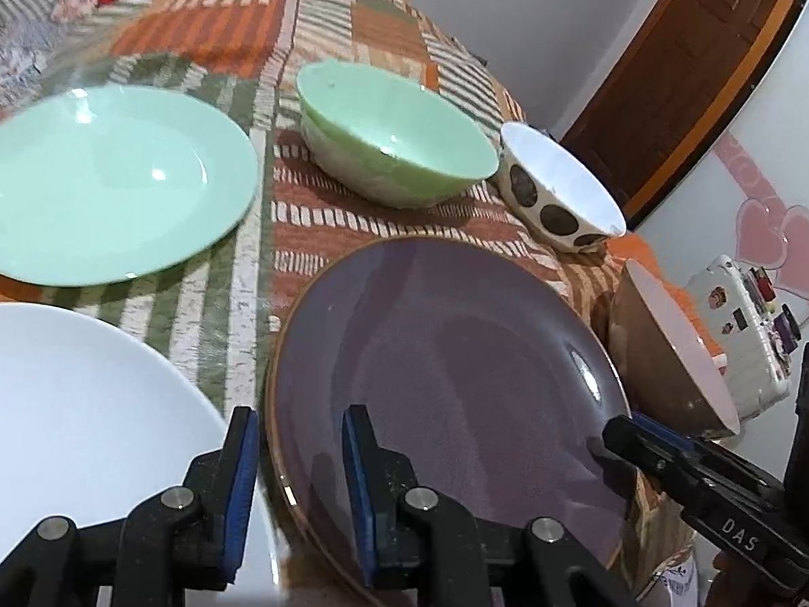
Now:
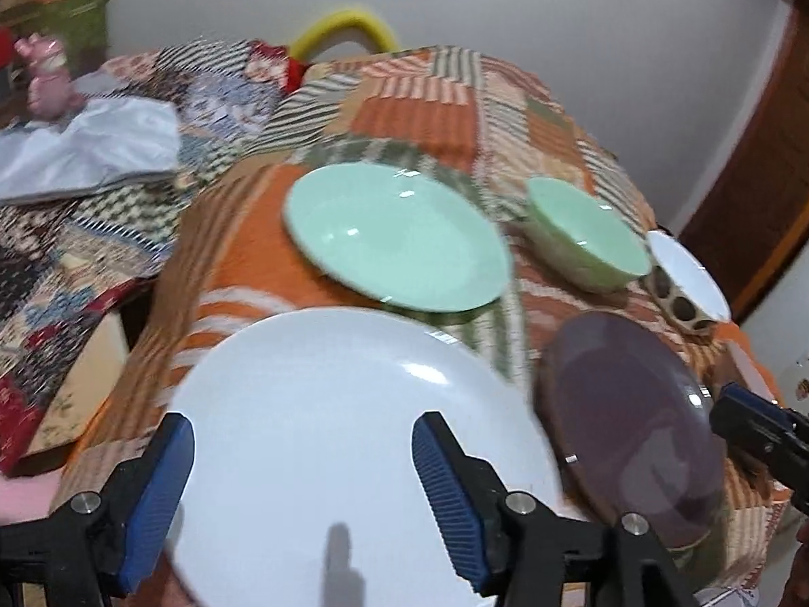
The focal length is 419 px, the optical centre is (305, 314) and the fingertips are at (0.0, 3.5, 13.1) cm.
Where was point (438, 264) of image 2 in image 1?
[142, 208]
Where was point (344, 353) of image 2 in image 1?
out of view
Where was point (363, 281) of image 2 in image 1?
[23, 261]
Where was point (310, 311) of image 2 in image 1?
out of view
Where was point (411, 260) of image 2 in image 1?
[104, 213]
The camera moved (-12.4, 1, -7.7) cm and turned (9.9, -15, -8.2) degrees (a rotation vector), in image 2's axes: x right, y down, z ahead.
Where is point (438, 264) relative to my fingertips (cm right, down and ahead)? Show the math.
Same point in image 1: (142, 208)
Lens distortion: too large to triangulate
Depth by eye ≈ 30.7 cm
Right of the camera ≈ 10.1 cm
Down from the camera ≈ -3.8 cm
From the fingertips = (right, down, depth) - fingertips = (10.1, -3.8, 30.7) - (0.0, 3.5, 13.1) = (10.1, -7.3, 17.6) cm
Between the fingers? no
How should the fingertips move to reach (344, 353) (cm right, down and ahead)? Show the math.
Same point in image 1: out of view, so can't triangulate
Depth by eye ≈ 22.2 cm
Right of the camera = (x - centre x) × depth / focal length = (344 - 305) × 22.2 / 419 = 2.1 cm
Down from the camera = (y - centre y) × depth / focal length = (353 - 314) × 22.2 / 419 = 2.1 cm
From the fingertips = (right, down, depth) - fingertips = (2.1, 2.1, 22.2) - (0.0, 3.5, 13.1) = (2.1, -1.4, 9.1) cm
Between the fingers? no
